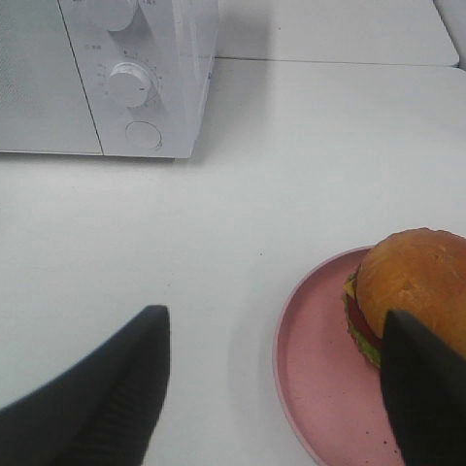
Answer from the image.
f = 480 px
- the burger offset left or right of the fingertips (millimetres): right by 92
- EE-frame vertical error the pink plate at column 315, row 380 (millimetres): down by 157
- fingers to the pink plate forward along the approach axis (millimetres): 176
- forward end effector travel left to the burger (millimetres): 151
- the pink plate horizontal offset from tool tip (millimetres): right by 27
